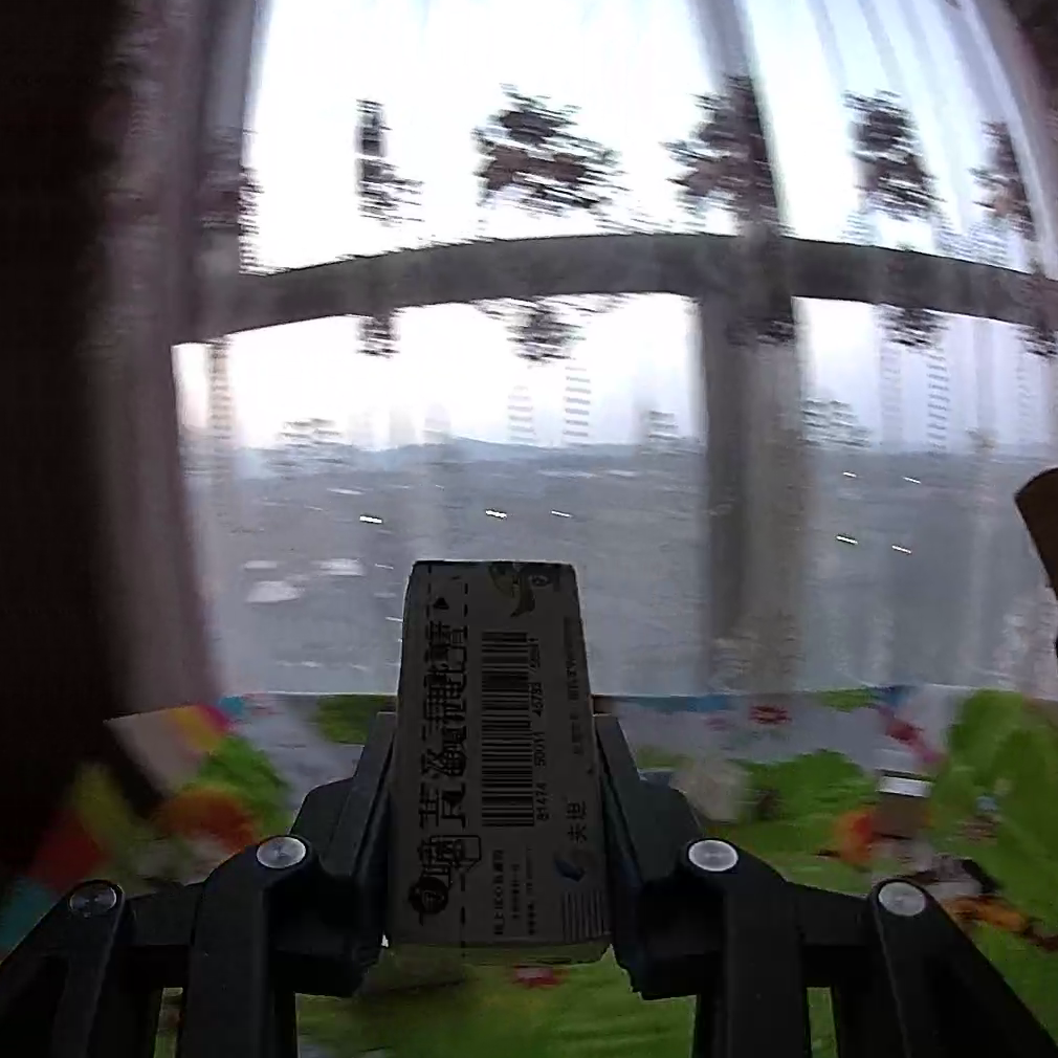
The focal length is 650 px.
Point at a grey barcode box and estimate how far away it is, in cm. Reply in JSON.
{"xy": [493, 752], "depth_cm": 10.3}
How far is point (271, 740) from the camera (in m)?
0.665
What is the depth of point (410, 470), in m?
0.737
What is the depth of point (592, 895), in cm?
8.6
